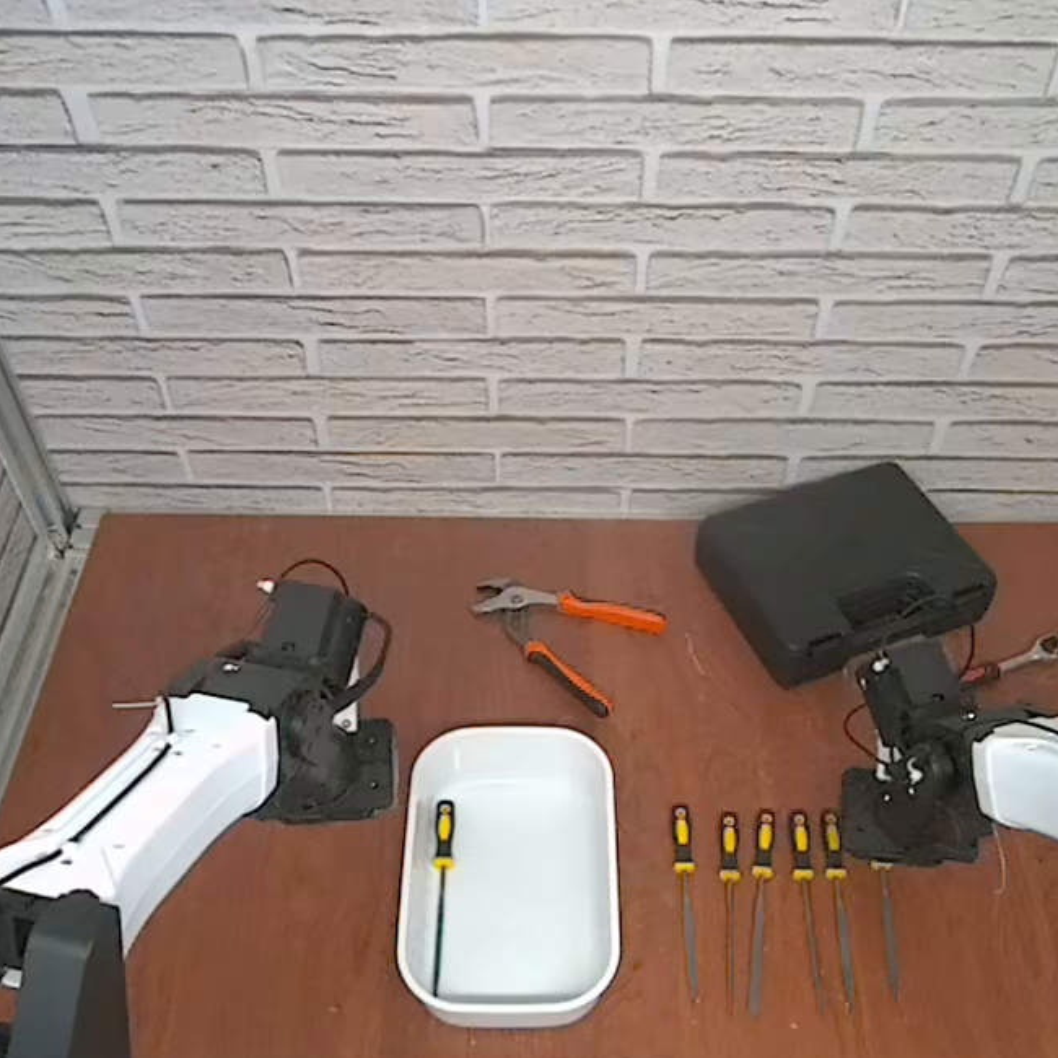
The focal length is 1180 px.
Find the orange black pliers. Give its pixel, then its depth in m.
(515, 601), 1.150 m
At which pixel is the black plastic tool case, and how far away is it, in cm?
(817, 575), 112.7 cm
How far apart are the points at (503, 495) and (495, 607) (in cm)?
15.8
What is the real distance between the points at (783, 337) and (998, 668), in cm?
36.9
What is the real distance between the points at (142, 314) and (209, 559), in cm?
25.0
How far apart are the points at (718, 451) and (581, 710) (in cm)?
32.5
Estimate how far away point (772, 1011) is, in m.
0.909
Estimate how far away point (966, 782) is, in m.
0.724
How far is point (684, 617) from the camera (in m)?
1.147
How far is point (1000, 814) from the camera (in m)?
0.704
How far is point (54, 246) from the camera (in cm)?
102.9
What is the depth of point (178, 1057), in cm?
88.3
